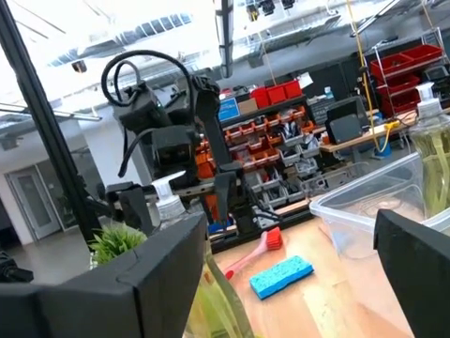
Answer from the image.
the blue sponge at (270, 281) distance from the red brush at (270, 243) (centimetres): 15.8
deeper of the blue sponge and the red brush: red brush
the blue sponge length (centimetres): 10.5
